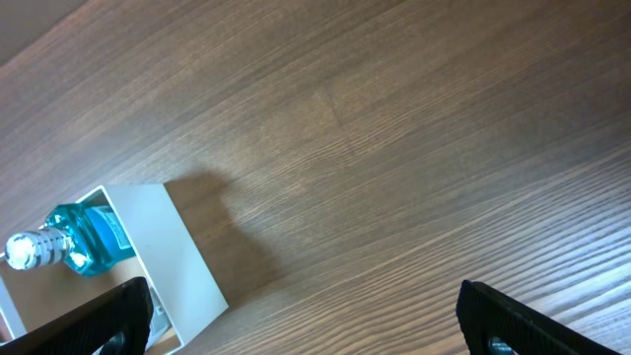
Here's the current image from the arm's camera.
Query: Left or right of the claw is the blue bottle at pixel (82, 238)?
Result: left
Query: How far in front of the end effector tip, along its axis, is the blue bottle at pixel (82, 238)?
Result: 17.7 centimetres
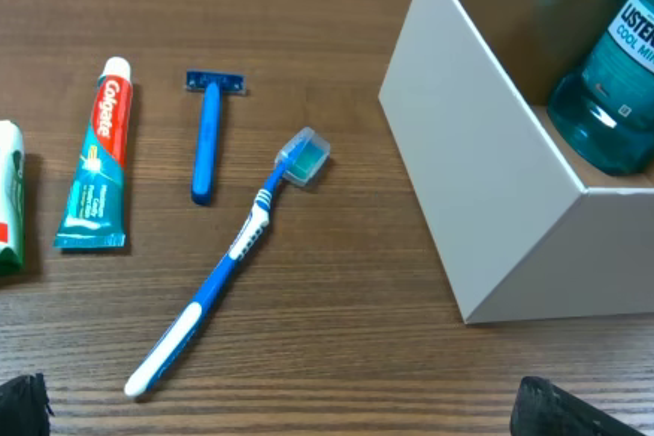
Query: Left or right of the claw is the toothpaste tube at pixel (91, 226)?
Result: left
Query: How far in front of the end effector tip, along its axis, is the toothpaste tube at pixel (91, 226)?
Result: 15.1 centimetres
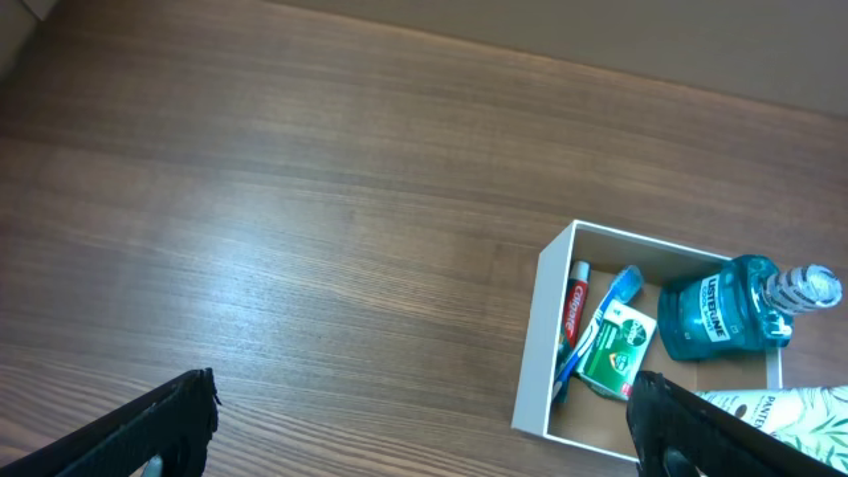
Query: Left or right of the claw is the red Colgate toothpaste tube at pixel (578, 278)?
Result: right
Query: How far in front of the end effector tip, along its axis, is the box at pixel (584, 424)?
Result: 22.9 centimetres
